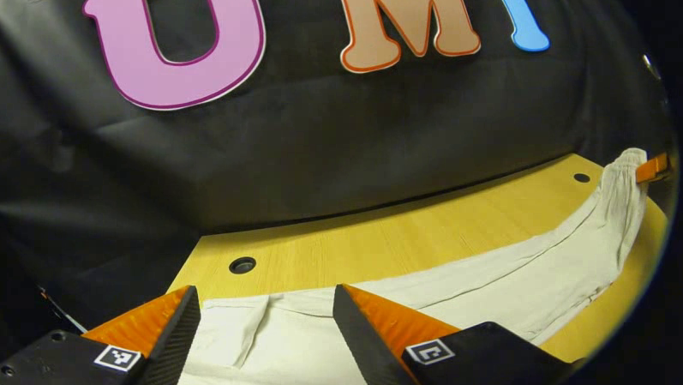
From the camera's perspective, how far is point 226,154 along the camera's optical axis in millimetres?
416

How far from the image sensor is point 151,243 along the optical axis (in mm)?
486

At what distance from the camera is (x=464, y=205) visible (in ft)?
1.841

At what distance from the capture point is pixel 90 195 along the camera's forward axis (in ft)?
1.229

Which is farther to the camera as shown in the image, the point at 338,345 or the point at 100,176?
the point at 100,176

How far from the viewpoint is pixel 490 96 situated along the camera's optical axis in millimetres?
489

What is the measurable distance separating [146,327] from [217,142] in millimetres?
379

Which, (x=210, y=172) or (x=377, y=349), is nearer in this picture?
(x=377, y=349)

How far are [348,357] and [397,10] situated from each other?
54.8 cm

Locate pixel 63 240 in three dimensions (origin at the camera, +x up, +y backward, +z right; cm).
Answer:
(-14.8, -36.5, -59.6)

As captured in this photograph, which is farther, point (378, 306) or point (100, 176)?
point (100, 176)

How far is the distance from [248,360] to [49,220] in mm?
542

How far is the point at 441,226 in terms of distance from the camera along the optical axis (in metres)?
0.504

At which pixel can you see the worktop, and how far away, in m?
[370,242], 0.501 m

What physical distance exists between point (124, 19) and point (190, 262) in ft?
1.767

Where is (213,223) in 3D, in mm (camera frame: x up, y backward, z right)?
(-78, -523, -261)

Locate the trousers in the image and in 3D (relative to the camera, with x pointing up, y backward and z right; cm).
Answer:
(473, 287), at (-14.3, -32.0, 18.5)

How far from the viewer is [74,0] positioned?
17.4cm

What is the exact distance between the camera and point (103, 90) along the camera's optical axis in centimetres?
28.9
